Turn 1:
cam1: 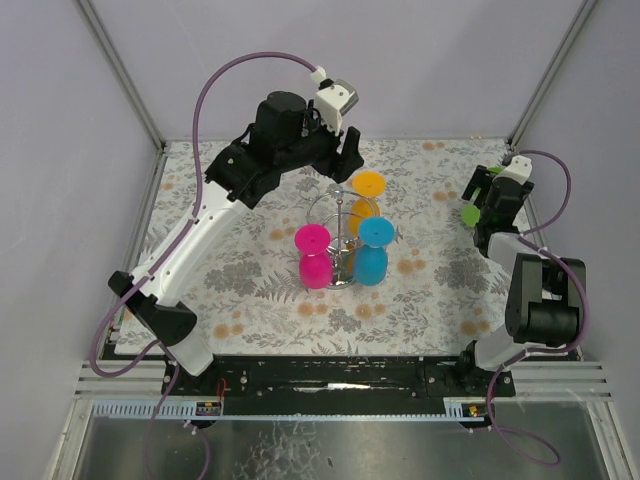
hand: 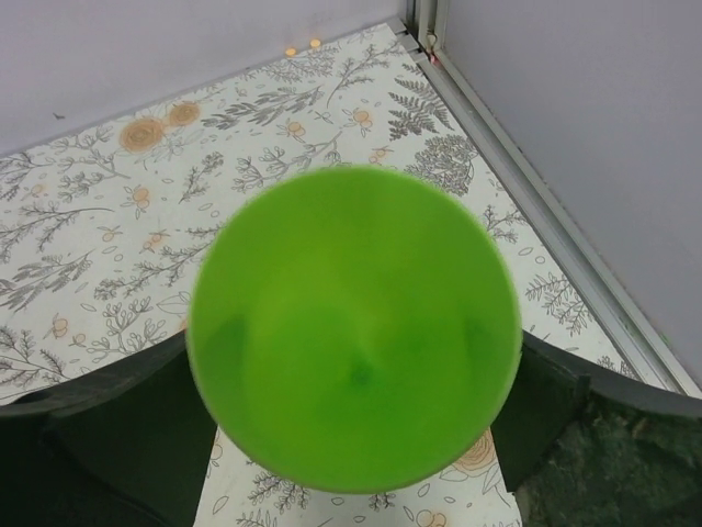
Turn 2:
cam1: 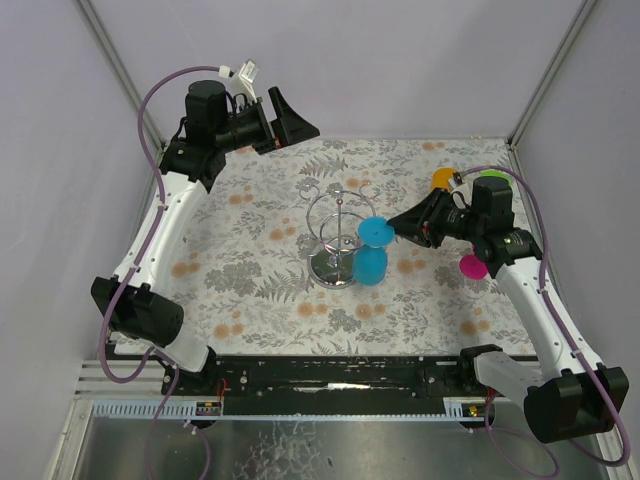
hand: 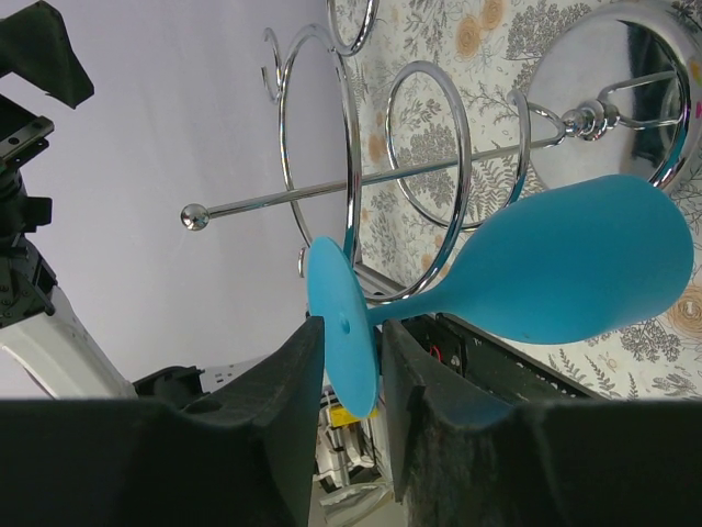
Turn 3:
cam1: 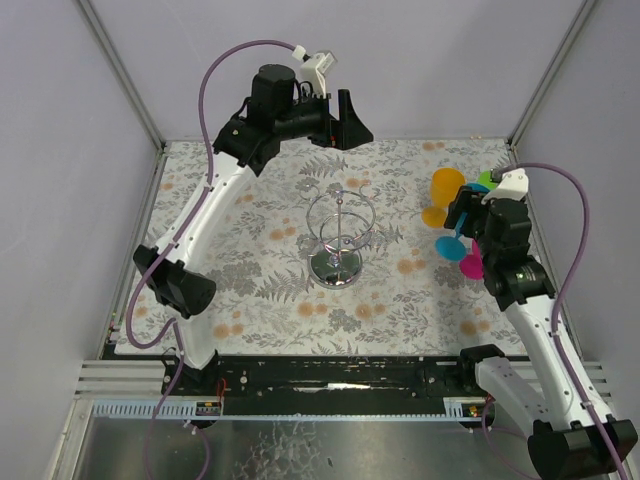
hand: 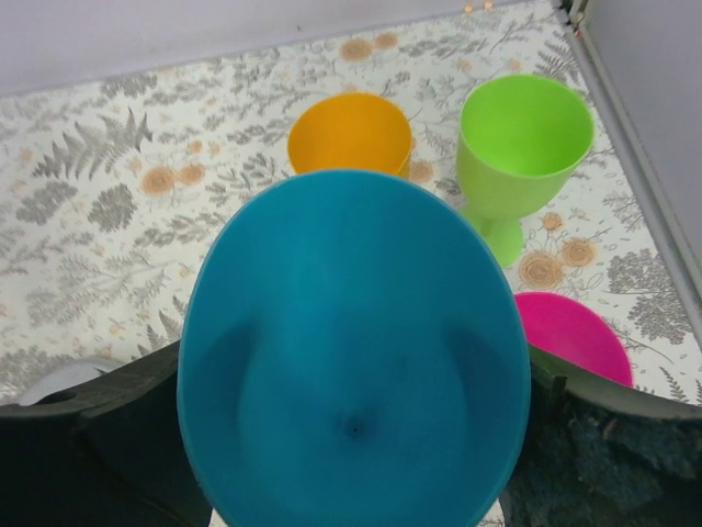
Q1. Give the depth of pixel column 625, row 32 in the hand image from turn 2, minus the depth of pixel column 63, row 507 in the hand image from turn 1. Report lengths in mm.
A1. 212

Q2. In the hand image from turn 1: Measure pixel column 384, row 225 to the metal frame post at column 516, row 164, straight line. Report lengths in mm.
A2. 271

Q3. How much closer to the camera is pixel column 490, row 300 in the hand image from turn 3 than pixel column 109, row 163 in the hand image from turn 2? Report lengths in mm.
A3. 619

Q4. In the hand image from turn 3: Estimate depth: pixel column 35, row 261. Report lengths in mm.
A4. 475

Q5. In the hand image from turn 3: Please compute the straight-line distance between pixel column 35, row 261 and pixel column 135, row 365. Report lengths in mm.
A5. 488

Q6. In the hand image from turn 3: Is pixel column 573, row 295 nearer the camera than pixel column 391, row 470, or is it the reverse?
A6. pixel column 391, row 470

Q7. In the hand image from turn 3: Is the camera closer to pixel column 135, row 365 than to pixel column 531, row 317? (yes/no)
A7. yes

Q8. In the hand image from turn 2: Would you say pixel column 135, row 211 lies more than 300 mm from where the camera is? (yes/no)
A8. yes

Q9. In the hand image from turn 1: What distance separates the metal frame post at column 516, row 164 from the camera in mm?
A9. 357

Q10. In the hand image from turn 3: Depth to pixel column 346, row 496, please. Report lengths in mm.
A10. 111

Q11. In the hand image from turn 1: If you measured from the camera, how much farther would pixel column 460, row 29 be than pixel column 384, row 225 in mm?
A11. 276

